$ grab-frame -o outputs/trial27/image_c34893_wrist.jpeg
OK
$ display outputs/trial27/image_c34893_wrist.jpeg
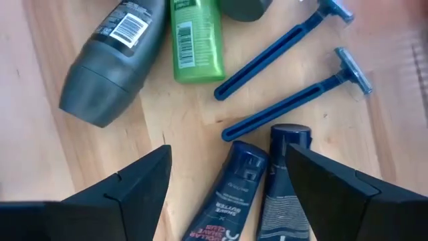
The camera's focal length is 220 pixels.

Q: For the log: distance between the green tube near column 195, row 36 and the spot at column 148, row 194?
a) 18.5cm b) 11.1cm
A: b)
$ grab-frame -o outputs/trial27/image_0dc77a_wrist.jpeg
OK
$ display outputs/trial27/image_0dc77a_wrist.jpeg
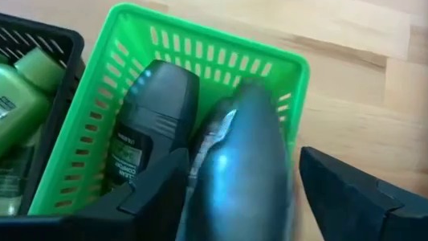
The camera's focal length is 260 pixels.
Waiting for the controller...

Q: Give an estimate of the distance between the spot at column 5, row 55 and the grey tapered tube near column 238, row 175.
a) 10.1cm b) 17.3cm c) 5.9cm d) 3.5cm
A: b)
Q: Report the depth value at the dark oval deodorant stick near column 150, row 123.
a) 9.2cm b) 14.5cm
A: b)
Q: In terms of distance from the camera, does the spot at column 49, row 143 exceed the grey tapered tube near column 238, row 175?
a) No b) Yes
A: b)
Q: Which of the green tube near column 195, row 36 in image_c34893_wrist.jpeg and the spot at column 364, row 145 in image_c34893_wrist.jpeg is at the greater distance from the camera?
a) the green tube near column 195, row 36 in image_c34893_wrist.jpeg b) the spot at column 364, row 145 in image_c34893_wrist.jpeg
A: b)
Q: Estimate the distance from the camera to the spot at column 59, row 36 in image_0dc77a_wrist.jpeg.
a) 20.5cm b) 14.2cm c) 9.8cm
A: b)
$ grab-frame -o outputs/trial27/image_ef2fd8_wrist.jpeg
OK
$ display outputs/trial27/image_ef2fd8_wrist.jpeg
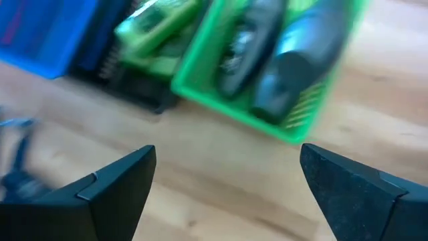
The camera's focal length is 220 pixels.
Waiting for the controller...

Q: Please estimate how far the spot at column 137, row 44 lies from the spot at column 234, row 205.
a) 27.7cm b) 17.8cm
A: b)
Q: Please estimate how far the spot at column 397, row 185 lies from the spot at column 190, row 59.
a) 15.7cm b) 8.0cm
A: a)
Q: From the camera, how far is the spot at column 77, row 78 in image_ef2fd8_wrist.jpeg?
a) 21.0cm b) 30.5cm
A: a)
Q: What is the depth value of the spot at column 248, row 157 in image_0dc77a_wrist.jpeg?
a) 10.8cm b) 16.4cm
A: a)
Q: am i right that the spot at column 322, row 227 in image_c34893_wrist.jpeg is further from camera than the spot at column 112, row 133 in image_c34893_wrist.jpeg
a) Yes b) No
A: b)
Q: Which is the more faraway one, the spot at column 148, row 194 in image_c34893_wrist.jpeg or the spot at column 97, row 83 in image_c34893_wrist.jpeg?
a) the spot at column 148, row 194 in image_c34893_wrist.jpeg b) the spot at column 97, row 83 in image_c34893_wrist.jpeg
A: b)
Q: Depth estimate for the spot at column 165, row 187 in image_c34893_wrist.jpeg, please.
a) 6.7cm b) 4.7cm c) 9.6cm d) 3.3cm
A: c)
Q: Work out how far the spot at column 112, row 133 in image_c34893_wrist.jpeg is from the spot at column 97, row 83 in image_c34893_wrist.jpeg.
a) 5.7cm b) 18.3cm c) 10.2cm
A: a)
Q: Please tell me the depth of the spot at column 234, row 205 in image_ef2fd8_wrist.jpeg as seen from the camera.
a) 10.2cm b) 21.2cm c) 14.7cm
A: b)
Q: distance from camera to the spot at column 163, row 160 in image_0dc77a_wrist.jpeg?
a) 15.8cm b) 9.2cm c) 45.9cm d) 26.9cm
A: b)
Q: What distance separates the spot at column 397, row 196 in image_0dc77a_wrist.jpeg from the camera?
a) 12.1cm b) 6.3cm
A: b)
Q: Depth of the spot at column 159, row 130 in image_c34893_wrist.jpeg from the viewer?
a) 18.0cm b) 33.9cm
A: a)
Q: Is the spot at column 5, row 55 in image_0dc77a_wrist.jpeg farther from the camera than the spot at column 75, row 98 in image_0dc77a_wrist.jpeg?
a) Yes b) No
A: a)
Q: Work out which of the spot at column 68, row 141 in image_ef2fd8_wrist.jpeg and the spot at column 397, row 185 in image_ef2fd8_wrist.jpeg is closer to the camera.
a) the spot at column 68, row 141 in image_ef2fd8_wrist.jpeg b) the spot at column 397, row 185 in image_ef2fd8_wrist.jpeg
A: b)
